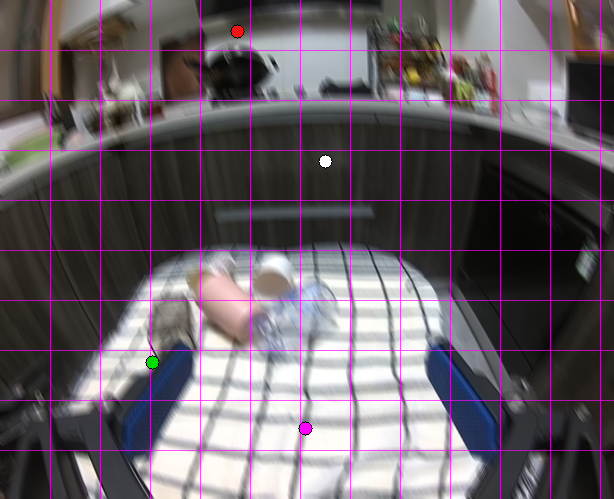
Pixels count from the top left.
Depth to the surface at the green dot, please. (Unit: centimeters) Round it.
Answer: 36
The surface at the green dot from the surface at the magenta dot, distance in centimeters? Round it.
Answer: 25
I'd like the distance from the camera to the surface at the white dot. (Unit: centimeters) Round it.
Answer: 93
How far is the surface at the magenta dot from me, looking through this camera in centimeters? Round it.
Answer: 28
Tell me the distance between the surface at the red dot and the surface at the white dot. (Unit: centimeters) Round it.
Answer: 97
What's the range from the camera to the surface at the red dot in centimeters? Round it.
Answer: 112
